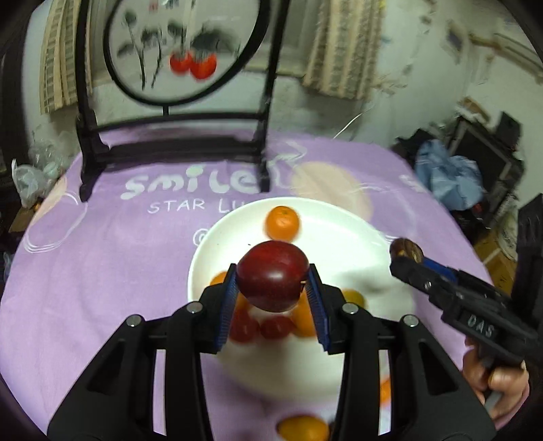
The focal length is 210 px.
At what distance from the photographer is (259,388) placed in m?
0.12

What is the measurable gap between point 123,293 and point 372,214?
38.5cm

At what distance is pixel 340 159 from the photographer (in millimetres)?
438

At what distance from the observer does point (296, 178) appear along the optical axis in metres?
0.37

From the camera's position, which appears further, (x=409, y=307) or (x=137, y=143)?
(x=137, y=143)

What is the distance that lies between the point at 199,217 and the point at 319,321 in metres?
0.23

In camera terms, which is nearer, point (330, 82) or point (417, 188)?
point (417, 188)

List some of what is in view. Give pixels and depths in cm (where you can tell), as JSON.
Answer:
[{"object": "dark red plum", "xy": [272, 273], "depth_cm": 10.5}, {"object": "tangerine", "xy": [282, 223], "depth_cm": 24.8}, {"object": "orange fruit", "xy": [304, 428]}, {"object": "black-framed round painted screen", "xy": [180, 51], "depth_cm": 20.9}, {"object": "white plate", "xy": [339, 237], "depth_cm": 28.1}, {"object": "purple cloth", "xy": [102, 258], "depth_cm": 19.6}]

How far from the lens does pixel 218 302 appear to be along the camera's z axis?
0.276 ft

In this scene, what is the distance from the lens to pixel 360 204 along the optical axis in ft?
1.13

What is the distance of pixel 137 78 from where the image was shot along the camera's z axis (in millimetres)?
236

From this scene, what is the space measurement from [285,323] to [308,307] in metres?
0.03

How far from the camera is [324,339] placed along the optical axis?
67 mm

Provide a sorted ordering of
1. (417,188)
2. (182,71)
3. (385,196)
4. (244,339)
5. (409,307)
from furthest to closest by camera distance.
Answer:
(417,188) > (385,196) > (182,71) > (409,307) > (244,339)

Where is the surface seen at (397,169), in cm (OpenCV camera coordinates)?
(33.0, -12.1, 46.7)

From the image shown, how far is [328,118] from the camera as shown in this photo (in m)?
0.97

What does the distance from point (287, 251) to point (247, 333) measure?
93mm

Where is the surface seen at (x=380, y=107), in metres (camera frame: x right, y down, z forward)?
(0.618, -0.612, 0.949)
